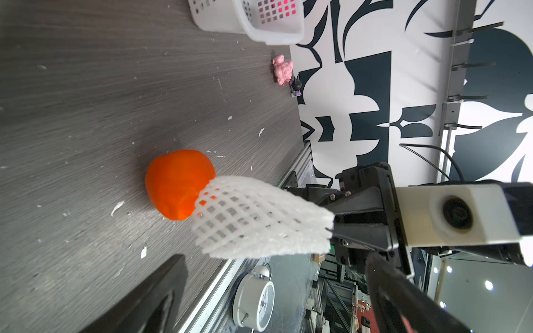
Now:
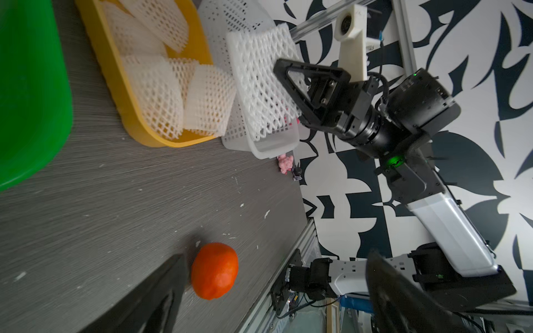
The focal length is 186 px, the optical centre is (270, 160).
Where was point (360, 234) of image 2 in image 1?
[358, 156]
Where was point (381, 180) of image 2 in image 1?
[394, 97]
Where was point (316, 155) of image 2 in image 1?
[319, 65]
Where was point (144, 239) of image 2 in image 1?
[76, 151]
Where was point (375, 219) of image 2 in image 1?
[377, 141]
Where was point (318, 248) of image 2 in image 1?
[313, 171]
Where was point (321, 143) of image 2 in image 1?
[328, 48]
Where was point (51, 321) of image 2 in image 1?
out of view
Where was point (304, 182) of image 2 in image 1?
[302, 101]
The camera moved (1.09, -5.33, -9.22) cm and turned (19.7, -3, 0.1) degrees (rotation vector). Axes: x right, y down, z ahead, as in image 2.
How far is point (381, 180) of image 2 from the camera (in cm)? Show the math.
In image 1: (394, 97)
Lens distortion: small
With the camera's turn undone = (394, 97) rotated by (-19.7, 3, -0.1) degrees = (401, 162)
Disparity in x = 401 − 381 = 20 px
Pixels from centre = 401 − 270 = 131 px
Depth = (focal length × move right − pixels from centre × move ahead) / disparity = (186 × 1.09 − 131 × (-9.22)) / 20 = (202.74 − (-1207.82)) / 20 = 1410.56 / 20 = 70.5 cm
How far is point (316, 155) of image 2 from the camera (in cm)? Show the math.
In image 1: (319, 65)
Lens distortion: small, but non-square pixels can throw off triangulation
Estimated depth ≈ 79.7 cm
